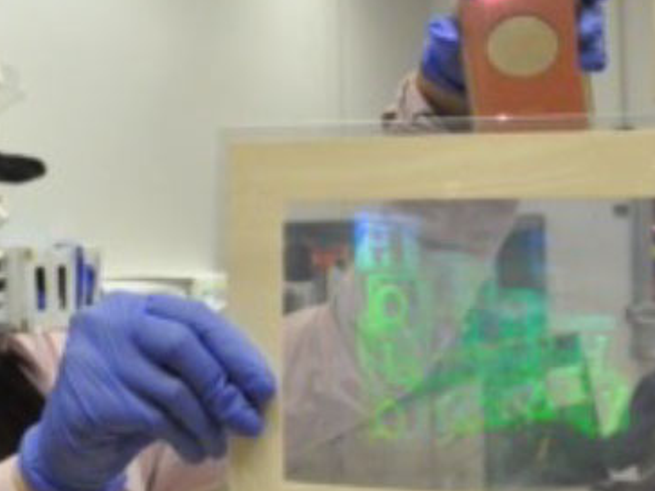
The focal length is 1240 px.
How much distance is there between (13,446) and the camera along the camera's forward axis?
45.8 inches

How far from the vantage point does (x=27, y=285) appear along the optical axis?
283 cm

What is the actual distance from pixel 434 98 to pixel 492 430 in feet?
1.47

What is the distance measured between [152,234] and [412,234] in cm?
322

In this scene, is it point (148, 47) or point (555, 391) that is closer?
point (555, 391)

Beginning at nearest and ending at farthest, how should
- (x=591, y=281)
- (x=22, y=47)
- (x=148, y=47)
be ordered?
1. (x=591, y=281)
2. (x=22, y=47)
3. (x=148, y=47)

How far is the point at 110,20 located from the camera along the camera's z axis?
367 cm

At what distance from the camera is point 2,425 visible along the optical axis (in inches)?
46.1

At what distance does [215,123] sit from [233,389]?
3.71 metres

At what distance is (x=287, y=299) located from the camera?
758 mm

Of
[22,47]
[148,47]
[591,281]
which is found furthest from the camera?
[148,47]

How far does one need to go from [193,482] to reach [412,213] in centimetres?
65

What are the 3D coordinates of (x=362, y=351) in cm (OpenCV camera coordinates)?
(2, 7, 77)

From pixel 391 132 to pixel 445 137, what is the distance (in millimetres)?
42

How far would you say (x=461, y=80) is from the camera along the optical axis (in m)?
1.08

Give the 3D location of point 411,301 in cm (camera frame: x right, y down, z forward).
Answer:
(5, 3, 77)

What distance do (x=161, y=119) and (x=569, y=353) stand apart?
3316mm

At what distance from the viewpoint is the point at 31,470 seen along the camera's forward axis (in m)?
0.71

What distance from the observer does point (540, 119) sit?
73 cm

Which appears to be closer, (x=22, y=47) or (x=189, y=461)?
(x=189, y=461)

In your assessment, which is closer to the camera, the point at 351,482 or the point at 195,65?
the point at 351,482

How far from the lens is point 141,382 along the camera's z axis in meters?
0.71

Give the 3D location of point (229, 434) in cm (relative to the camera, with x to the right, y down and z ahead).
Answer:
(-6, 11, 74)
